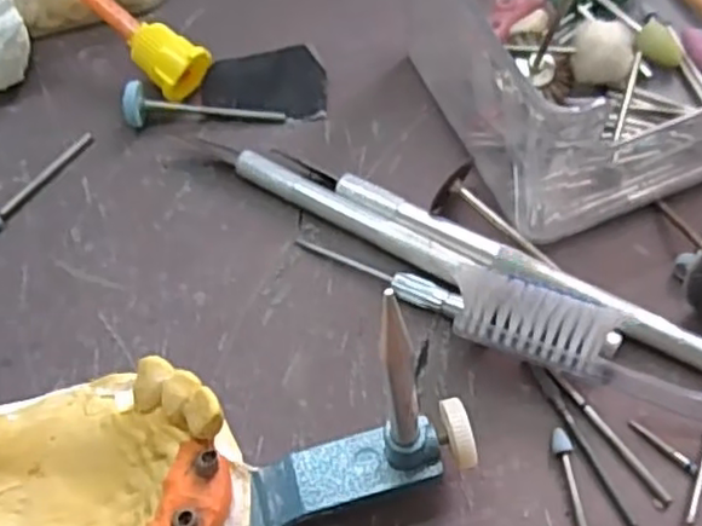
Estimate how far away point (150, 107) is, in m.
0.23
